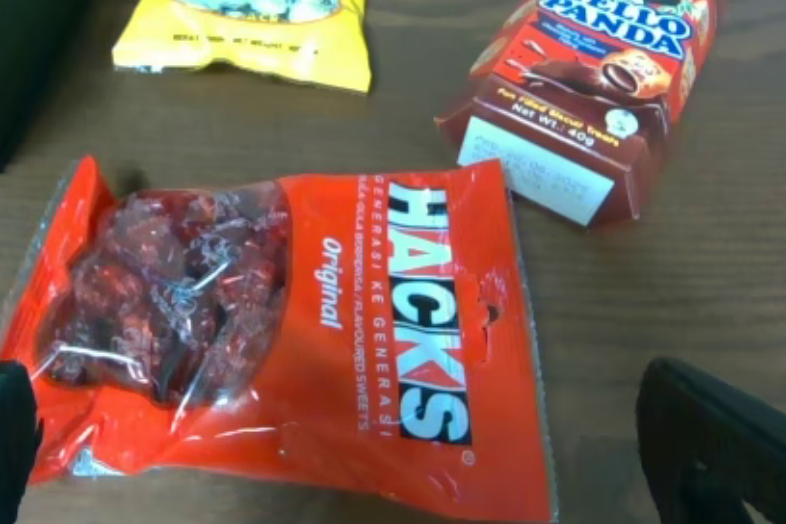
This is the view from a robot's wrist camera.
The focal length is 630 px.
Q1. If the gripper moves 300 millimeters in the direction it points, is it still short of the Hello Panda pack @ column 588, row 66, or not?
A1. no

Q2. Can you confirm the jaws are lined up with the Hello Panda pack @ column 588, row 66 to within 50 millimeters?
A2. no

